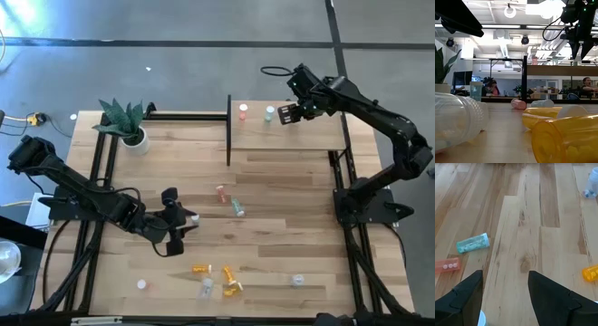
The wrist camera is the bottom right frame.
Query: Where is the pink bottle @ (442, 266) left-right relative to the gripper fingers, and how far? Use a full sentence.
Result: The off-center distance of the pink bottle @ (442, 266) from the gripper centerline is 0.106 m left.
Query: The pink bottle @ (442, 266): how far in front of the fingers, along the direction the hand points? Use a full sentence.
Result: The approach-axis offset between the TCP and the pink bottle @ (442, 266) is 0.160 m.
